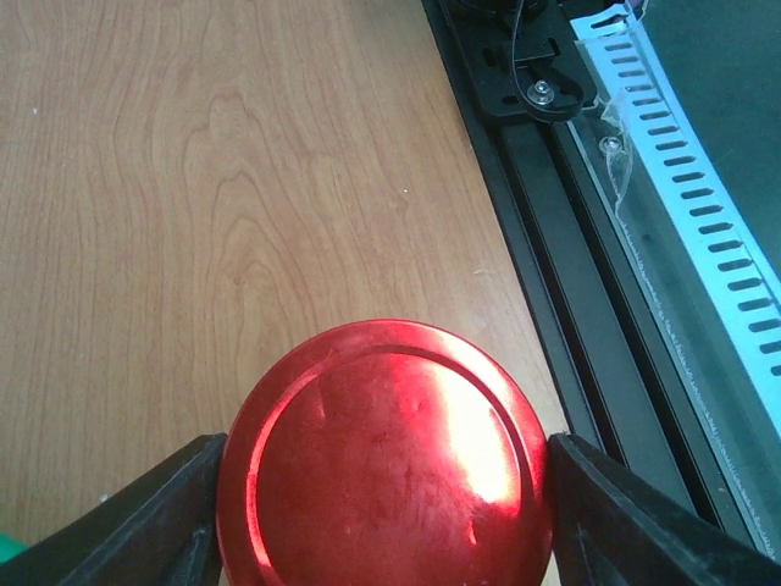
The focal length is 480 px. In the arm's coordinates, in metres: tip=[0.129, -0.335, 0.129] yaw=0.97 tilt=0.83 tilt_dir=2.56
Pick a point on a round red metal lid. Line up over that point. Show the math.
Round red metal lid: pixel (383, 463)
Where the gripper would land: (389, 467)
Offset right in the picture: about -0.001 m
Offset up in the picture: about 0.001 m
Picture right, in the arm's axes = (cos(yaw), sin(yaw)) = (cos(0.97), sin(0.97)) = (0.565, 0.825)
Picture up, in the arm's axes = (-sin(yaw), cos(yaw)) = (-0.825, 0.565)
Move = offset right * picture right + offset up * picture up = -0.001 * (0.565, 0.825) + 0.001 * (-0.825, 0.565) = (-0.001, 0.000) m
New position = tip + move = (0.129, -0.335) + (-0.001, 0.000) = (0.128, -0.335) m
Distance to move = sqrt((-0.001)^2 + 0.000^2) = 0.001 m
Lined up before moving (within 0.02 m)? 0.001 < 0.02, so yes
